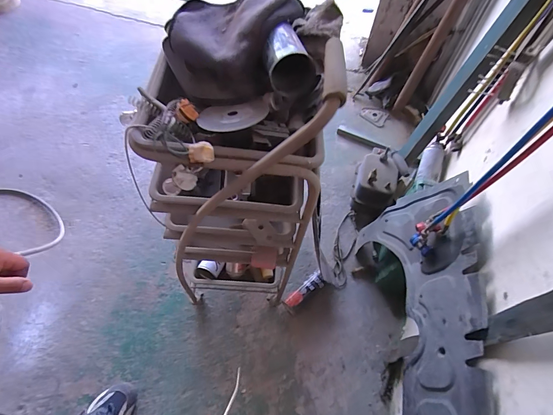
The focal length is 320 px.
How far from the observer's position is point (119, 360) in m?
0.972

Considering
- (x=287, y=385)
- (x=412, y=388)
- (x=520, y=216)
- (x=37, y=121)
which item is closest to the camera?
(x=520, y=216)

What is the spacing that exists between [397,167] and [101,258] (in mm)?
1113

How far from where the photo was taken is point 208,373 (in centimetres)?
96.6

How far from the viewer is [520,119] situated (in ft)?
2.428

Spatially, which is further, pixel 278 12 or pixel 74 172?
pixel 74 172

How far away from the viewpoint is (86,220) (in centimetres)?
121.3

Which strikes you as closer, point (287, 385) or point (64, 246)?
point (287, 385)

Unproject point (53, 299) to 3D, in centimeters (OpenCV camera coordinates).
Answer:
(-74.9, 30.7, 105.5)

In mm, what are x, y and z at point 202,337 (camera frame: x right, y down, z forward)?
(-237, 414, 1017)

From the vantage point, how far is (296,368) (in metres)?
0.981

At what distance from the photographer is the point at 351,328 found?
3.469ft

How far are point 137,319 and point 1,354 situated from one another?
15.77 inches

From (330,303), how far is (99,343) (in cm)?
75.3

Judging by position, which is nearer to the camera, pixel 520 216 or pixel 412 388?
pixel 520 216

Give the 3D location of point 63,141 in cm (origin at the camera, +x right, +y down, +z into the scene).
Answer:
(-96.5, -29.9, 141.3)

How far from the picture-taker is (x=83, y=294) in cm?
106.5

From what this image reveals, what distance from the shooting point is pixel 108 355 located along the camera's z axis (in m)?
0.979

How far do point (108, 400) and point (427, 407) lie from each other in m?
0.799

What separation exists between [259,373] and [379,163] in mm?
815

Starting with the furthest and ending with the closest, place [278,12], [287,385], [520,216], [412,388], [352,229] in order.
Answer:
1. [352,229]
2. [287,385]
3. [412,388]
4. [520,216]
5. [278,12]

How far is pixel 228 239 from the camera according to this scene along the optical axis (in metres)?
0.642

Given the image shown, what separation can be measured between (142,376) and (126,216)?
0.586 meters
